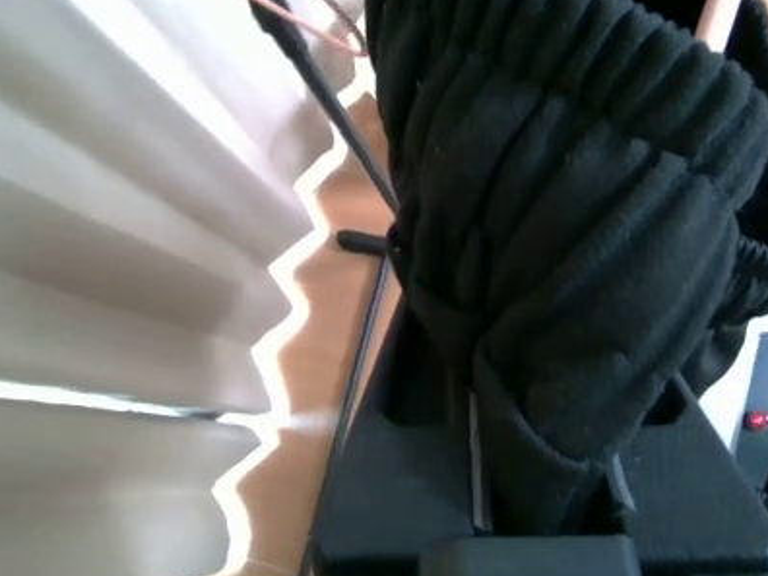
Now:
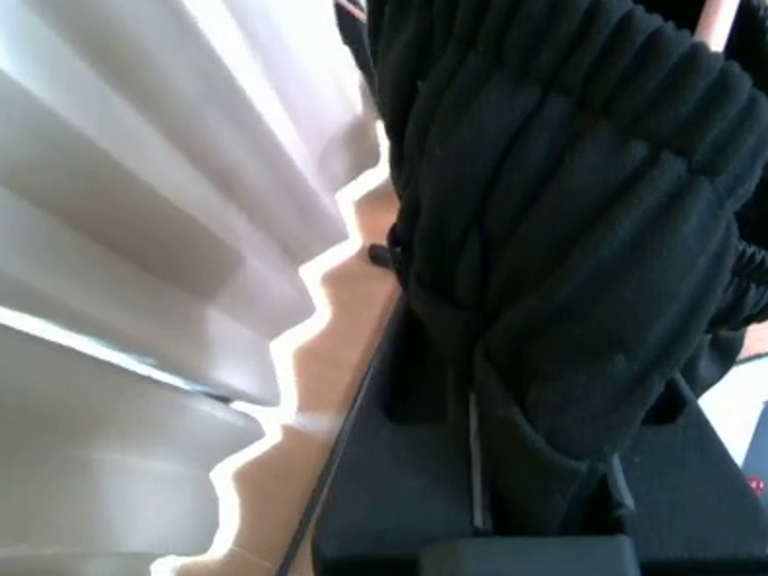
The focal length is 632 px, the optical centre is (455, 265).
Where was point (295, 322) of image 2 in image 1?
[274, 323]
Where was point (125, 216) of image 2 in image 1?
[65, 250]
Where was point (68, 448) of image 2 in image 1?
[54, 499]
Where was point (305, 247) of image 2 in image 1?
[270, 244]
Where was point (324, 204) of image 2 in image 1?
[282, 197]
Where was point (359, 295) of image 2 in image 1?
[335, 285]
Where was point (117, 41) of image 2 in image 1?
[15, 64]
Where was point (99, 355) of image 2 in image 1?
[67, 401]
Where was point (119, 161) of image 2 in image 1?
[44, 195]
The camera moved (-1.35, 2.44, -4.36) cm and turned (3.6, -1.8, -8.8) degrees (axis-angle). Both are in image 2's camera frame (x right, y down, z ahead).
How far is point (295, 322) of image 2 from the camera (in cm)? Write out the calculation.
Match in image 1: (274, 323)
Lens distortion: small
Without the rotation = (274, 323) rotated by (-3.6, 1.8, 8.8) degrees = (284, 336)
Parallax in y = 336 − 322 = 14 px
Pixels from centre = 336 − 265 = 71 px
Depth = (focal length × move down − pixels from centre × move ahead) ÷ parallax = (632 × 2.44 − 71 × (-4.36)) ÷ 14 = (1542.08 − (-309.56)) ÷ 14 = 1851.64 ÷ 14 = 132.3 cm
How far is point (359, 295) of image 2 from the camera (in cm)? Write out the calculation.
Match in image 1: (335, 285)
Lens distortion: small
Without the rotation = (335, 285) rotated by (-3.6, 1.8, 8.8) degrees = (350, 307)
Parallax in y = 307 − 295 = 12 px
Pixels from centre = 307 − 265 = 42 px
Depth = (focal length × move down − pixels from centre × move ahead) ÷ parallax = (632 × 2.44 − 42 × (-4.36)) ÷ 12 = (1542.08 − (-183.12)) ÷ 12 = 1725.2 ÷ 12 = 143.8 cm
